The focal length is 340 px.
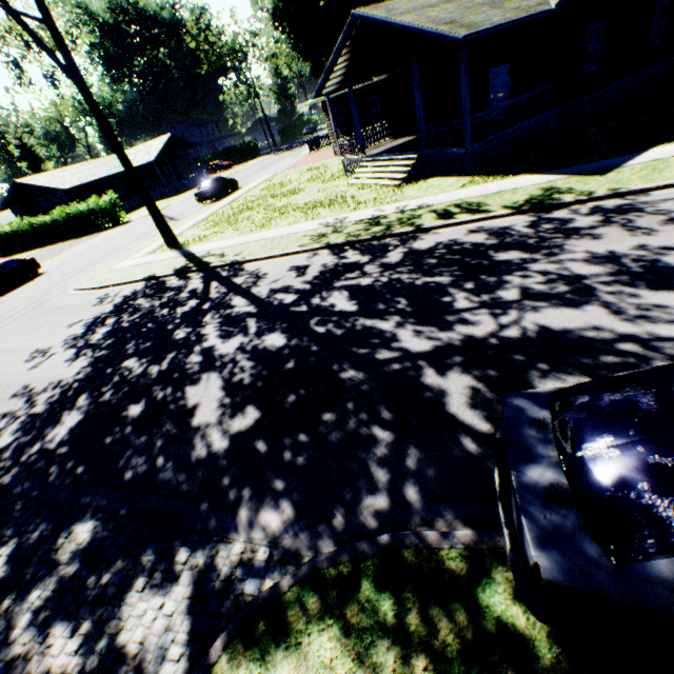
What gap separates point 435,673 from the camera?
263 cm

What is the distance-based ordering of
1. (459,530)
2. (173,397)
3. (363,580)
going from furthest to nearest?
(173,397), (459,530), (363,580)

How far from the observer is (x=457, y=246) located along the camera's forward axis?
8.88 metres

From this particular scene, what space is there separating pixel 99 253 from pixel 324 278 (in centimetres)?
2198

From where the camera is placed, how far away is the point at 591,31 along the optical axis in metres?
19.8

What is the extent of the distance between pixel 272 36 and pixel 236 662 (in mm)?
42345

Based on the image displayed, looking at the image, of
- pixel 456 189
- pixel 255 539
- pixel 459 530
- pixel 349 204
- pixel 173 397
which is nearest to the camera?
pixel 459 530

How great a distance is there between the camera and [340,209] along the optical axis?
50.1 ft

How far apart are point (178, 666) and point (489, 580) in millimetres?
2989

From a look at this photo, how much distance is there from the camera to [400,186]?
15.6 meters

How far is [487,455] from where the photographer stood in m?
4.05

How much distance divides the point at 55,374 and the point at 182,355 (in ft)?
13.8

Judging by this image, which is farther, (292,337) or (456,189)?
(456,189)

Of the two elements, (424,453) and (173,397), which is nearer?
(424,453)

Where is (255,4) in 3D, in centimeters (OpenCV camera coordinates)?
(-729, -2967, 3009)

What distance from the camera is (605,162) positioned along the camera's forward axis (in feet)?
34.8

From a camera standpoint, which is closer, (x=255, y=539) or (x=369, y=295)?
(x=255, y=539)

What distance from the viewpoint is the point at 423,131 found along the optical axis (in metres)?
14.8

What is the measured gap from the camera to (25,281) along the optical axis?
74.3ft

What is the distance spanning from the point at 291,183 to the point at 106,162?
3714cm

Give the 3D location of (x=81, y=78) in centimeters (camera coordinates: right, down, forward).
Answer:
(-1080, -1093, 1425)

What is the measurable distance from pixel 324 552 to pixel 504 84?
20259 mm

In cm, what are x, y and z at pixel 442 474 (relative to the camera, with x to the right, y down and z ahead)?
(126, 163, 401)
